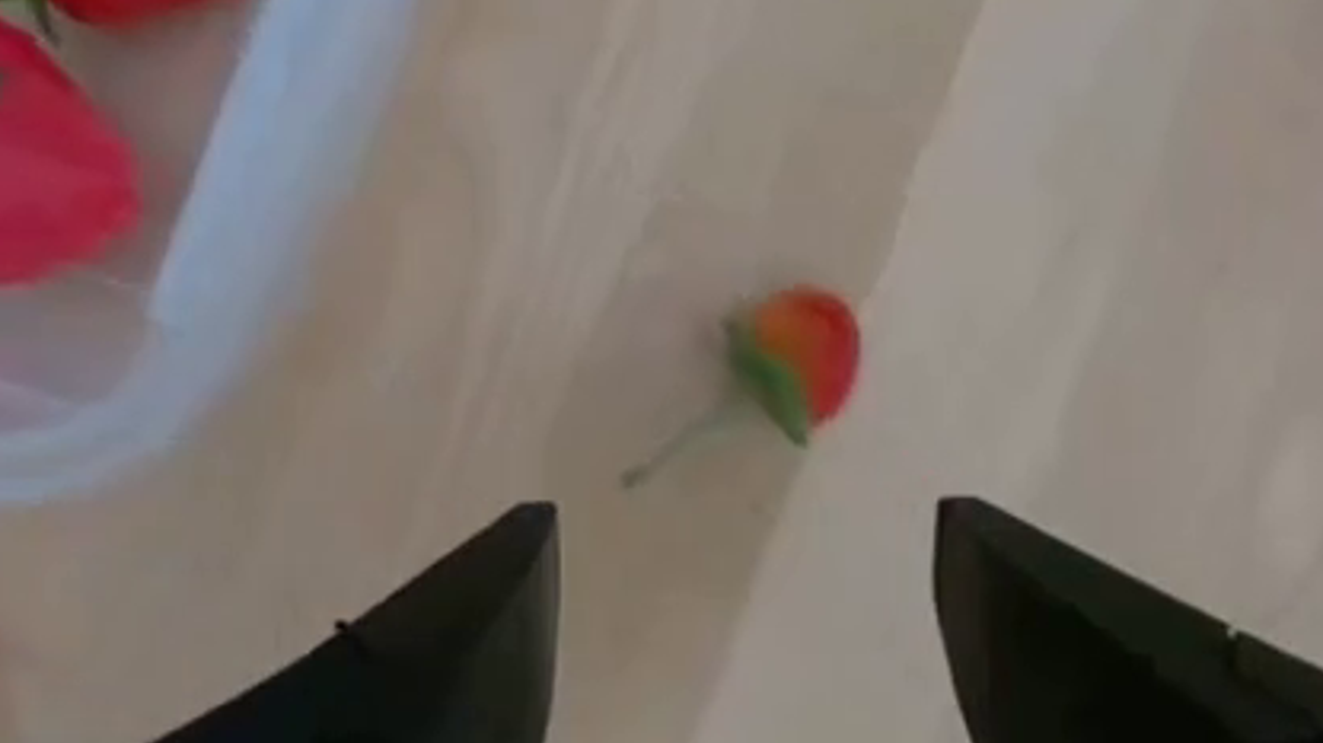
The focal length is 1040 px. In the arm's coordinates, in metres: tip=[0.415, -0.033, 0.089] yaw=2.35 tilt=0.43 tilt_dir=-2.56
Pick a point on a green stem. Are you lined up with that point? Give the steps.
Green stem: at (722, 419)
Spot straight below the gripper: (656, 488)
Offset right in the picture ≈ 0.013 m
Offset up in the picture ≈ 0.014 m
Picture right, in the arm's axes = (cos(yaw), sin(yaw)) = (cos(2.35), sin(2.35)) = (-0.703, 0.711)
Picture up, in the arm's axes = (-sin(yaw), cos(yaw)) = (-0.711, -0.703)
Move = offset right × picture right + offset up × picture up = 0.013 × (-0.703, 0.711) + 0.014 × (-0.711, -0.703) = (-0.019, -0.001) m
Goal = tip + move = (0.415, -0.033) + (-0.019, -0.001) = (0.396, -0.034) m
Distance to move = √((-0.019)² + (-0.001)²) = 0.019 m
Lined up (within 0.02 m)? 0.019 < 0.02, so yes
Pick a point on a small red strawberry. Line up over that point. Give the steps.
Small red strawberry: at (792, 333)
Spot straight below the gripper: (656, 488)
Offset right in the picture ≈ 0.025 m
Offset up in the picture ≈ 0.029 m
Picture right, in the arm's axes = (cos(yaw), sin(yaw)) = (cos(2.35), sin(2.35)) = (-0.703, 0.711)
Picture up, in the arm's axes = (-sin(yaw), cos(yaw)) = (-0.711, -0.703)
Move = offset right × picture right + offset up × picture up = 0.025 × (-0.703, 0.711) + 0.029 × (-0.711, -0.703) = (-0.038, -0.003) m
Goal = tip + move = (0.415, -0.033) + (-0.038, -0.003) = (0.377, -0.036) m
Distance to move = √((-0.038)² + (-0.003)²) = 0.038 m
Lined up already (within 0.02 m)? 0.038 ≥ 0.02, so no
